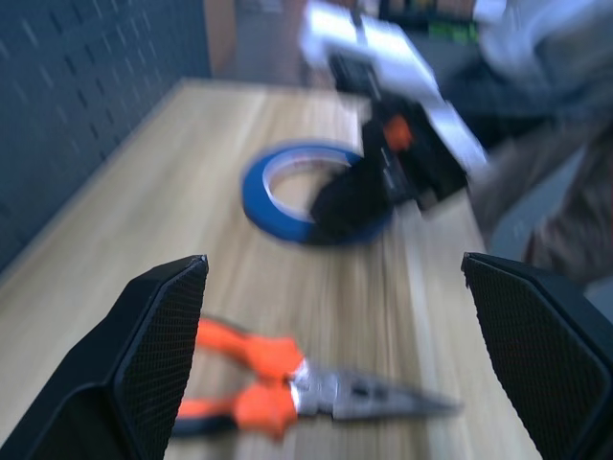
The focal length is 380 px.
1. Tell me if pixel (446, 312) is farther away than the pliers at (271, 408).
yes
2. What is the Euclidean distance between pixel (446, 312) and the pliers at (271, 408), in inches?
Straight line: 4.4 in.
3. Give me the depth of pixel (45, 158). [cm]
Around 24.1 cm.
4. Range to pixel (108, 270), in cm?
Roughly 22.3 cm from the viewpoint.
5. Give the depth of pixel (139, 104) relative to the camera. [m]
The depth is 0.351 m.
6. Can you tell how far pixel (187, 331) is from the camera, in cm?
8.6 cm, roughly.
